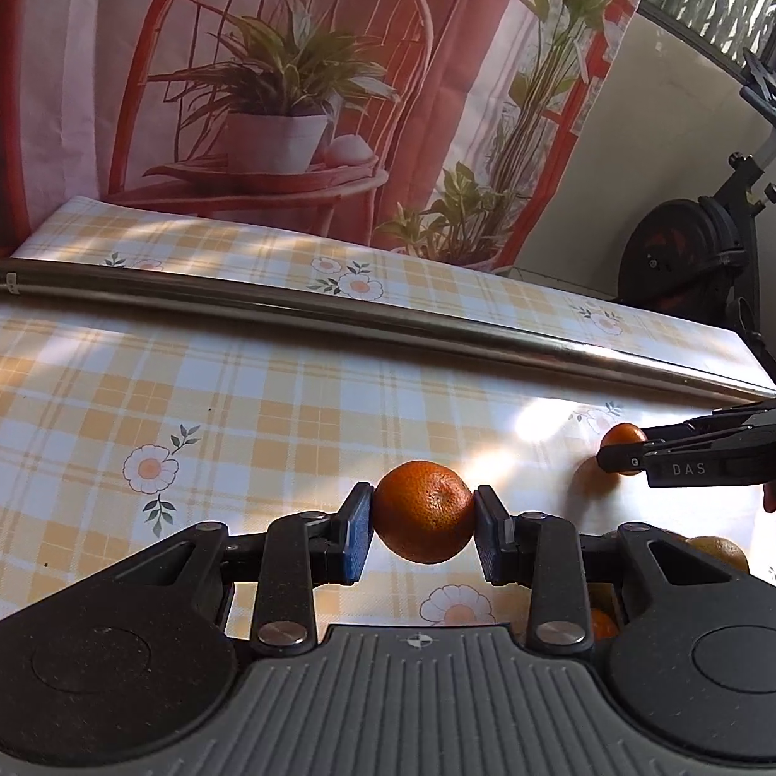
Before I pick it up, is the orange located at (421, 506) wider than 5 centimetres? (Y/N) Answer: N
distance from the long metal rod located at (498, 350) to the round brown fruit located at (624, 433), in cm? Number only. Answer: 11.2
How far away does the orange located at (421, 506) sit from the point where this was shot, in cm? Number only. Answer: 13.2
